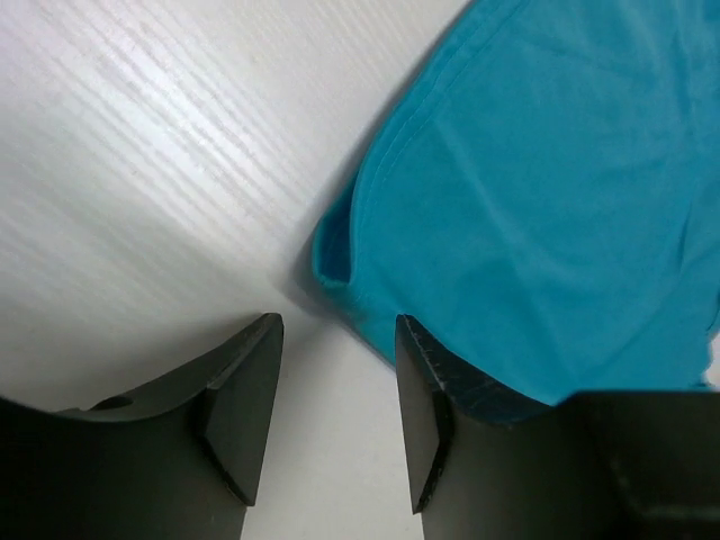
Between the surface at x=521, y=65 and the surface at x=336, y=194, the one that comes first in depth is the surface at x=336, y=194.
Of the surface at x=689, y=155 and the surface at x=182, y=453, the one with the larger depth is the surface at x=689, y=155.
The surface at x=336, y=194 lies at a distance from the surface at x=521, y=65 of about 0.123 m.
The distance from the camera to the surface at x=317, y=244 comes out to 0.155 m.
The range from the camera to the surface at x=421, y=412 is 0.092 m.
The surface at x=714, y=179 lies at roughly 0.403 m from the camera.
